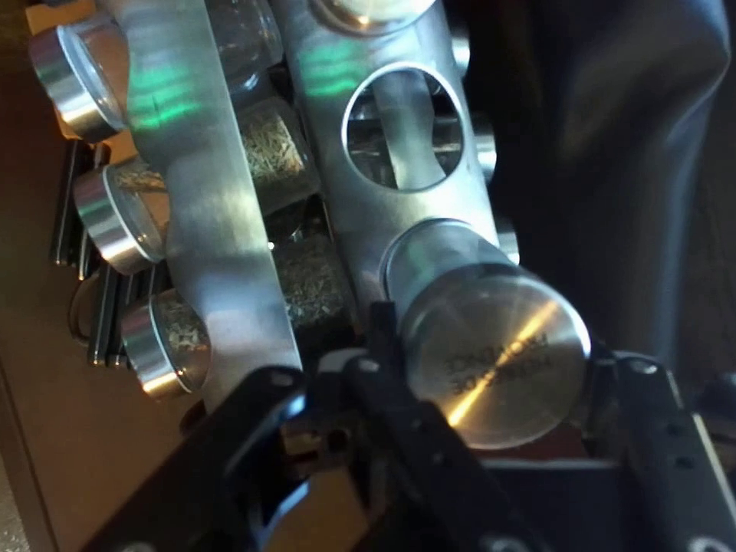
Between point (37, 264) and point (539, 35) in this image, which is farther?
point (37, 264)

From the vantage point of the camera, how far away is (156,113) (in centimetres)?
17.3

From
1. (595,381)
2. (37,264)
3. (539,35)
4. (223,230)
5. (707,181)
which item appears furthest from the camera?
(37,264)

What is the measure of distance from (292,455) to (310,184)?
0.103m

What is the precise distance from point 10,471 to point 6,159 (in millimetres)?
298

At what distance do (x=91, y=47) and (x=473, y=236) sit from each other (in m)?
0.130

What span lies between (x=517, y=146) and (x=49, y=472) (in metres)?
0.515

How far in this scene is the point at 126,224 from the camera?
185mm

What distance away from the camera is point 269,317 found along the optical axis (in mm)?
179

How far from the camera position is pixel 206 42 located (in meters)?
0.174

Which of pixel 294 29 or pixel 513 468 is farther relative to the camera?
pixel 294 29

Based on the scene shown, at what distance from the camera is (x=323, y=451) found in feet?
0.389

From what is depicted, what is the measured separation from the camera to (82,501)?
21.17 inches

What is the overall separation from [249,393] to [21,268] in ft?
1.707

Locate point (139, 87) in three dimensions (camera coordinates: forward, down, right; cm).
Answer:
(17.2, -5.8, -7.0)

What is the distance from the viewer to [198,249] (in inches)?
7.01

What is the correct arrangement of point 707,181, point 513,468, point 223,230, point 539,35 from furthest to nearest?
point 707,181 → point 539,35 → point 223,230 → point 513,468

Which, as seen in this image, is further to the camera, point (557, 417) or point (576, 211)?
point (576, 211)

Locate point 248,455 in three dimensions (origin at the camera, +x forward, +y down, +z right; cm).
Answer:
(9.5, 3.0, -2.0)

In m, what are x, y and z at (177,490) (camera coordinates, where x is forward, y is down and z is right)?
(0.086, 0.033, -0.029)

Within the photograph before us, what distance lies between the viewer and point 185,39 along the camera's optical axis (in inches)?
6.84

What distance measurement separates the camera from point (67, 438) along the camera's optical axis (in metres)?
0.536

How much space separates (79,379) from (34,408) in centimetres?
5.1
